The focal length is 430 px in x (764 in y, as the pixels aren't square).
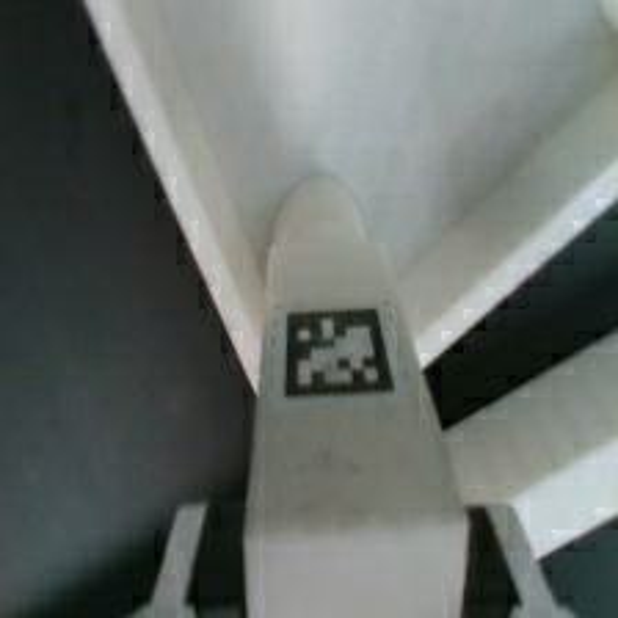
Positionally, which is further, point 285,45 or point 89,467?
point 89,467

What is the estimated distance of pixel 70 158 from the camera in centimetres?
14.0

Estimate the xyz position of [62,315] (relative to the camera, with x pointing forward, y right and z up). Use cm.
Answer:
(15.3, -8.8, -0.2)

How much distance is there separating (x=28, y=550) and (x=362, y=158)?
160 millimetres

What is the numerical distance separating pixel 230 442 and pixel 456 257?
9.3 centimetres

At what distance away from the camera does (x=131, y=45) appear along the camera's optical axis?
0.105m

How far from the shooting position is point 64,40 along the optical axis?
0.430 feet

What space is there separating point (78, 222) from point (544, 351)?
6.77 inches

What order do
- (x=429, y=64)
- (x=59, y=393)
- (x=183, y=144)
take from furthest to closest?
(x=59, y=393)
(x=429, y=64)
(x=183, y=144)

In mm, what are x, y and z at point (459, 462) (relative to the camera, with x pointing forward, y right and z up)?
(170, 57, -35)

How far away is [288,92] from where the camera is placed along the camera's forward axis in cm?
13.8

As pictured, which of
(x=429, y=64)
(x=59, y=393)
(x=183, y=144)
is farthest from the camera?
(x=59, y=393)

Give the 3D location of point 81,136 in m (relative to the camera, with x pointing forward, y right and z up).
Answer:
(0.139, -0.073, 0.030)

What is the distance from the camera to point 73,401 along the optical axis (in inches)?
6.38

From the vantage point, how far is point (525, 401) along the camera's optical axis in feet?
0.561

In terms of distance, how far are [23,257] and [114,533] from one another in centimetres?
7.1

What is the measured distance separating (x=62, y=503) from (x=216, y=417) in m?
0.065

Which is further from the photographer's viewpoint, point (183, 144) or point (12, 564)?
point (12, 564)

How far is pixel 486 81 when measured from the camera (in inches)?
5.58

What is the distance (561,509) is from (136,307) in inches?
6.11

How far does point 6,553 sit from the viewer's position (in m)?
0.178

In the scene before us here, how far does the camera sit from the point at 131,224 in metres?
0.147
